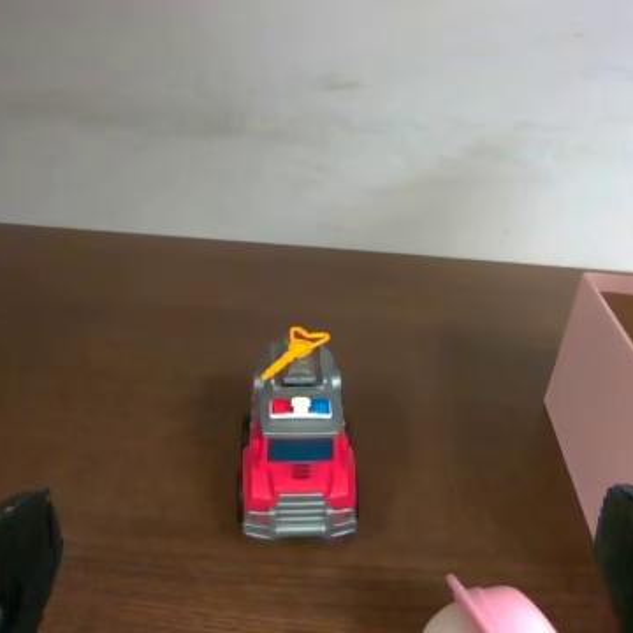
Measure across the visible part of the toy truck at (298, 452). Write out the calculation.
Real size ≈ 10.6 cm
Edge pixels: (298, 329), (298, 537)
Apparent size = 537 - 329 = 208 px
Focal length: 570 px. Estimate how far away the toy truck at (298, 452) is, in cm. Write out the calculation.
Distance = focal length × real size / apparent size = 570 × 10.6 / 208 = 29.0 cm
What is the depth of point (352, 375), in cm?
42.6
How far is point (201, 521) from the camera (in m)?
0.302
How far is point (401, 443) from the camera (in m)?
0.364
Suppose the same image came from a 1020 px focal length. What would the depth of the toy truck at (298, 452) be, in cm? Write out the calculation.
Distance = focal length × real size / apparent size = 1020 × 10.6 / 208 = 52.0 cm
